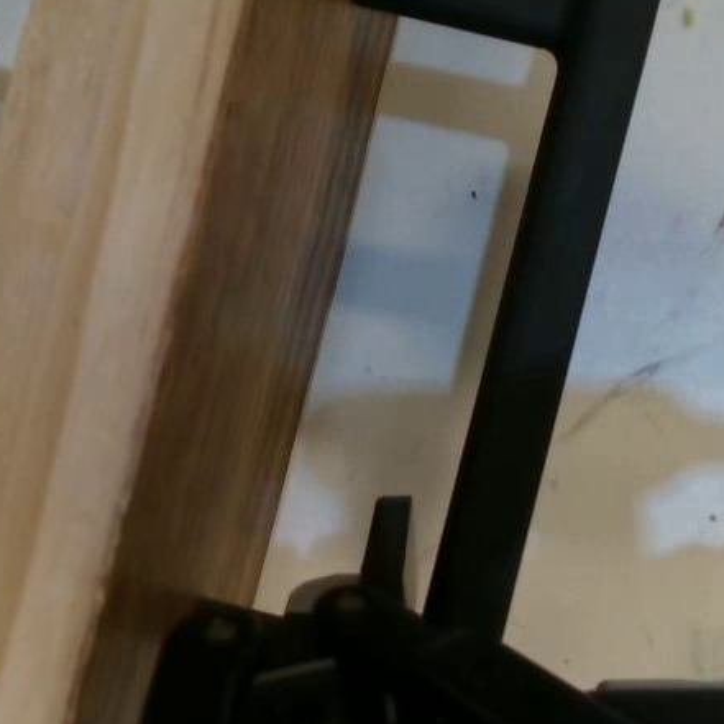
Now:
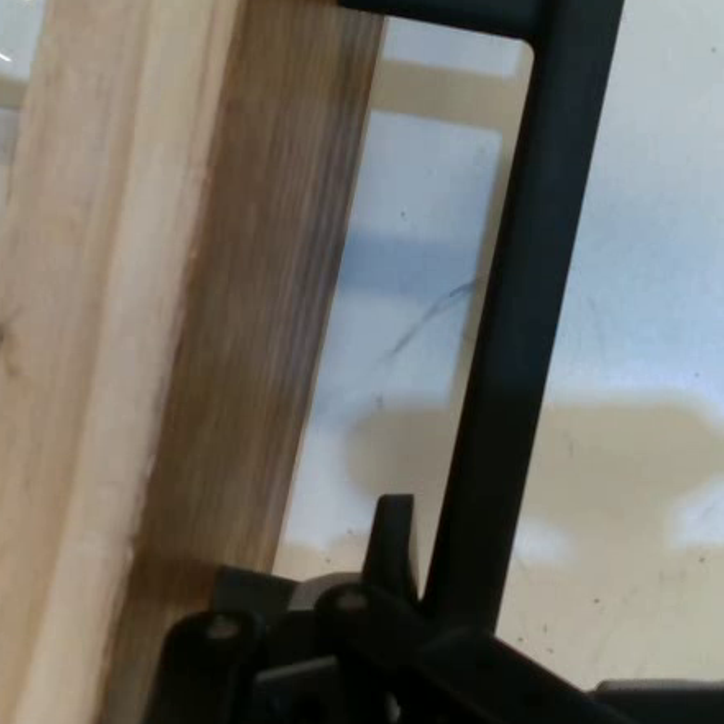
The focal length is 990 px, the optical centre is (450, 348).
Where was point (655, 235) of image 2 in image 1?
out of view
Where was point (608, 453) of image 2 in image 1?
out of view
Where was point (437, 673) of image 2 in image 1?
on the gripper
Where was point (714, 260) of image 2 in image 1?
out of view
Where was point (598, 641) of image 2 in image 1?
out of view
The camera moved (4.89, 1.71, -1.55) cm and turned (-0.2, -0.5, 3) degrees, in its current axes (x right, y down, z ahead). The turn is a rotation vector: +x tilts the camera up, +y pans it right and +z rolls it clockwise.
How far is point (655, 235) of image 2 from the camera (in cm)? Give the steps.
In image 1: out of view, so can't triangulate
Estimated depth ≈ 25.9 cm
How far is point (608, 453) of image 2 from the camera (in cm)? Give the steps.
In image 1: out of view, so can't triangulate
Estimated depth ≈ 25.7 cm
